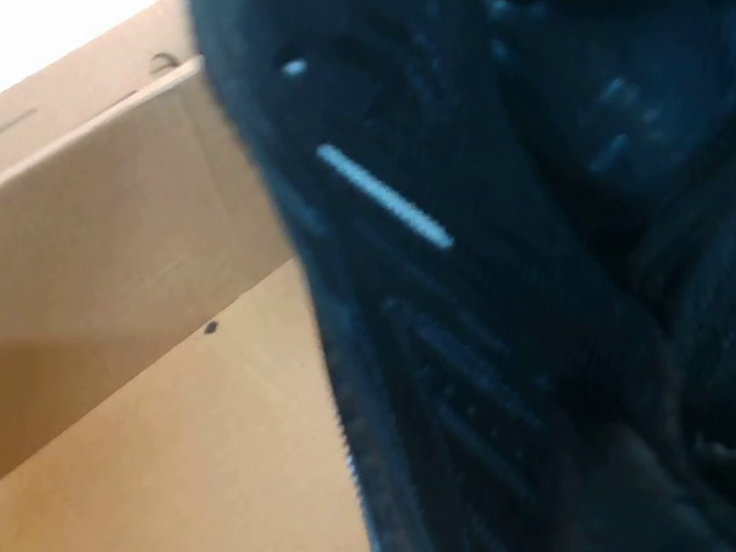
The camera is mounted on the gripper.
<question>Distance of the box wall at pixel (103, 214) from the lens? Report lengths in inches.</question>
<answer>I'd estimate 13.5 inches.</answer>
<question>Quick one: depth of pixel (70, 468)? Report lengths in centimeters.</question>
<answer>Somewhere near 36.8 centimeters.</answer>
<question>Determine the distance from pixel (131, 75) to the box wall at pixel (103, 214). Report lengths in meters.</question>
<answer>About 0.199 meters, straight-line.</answer>
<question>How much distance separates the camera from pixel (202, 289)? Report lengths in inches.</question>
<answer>That's 15.7 inches.</answer>
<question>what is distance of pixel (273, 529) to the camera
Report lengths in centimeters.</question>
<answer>Looks like 33.5 centimeters.</answer>
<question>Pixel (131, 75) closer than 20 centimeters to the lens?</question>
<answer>No.</answer>
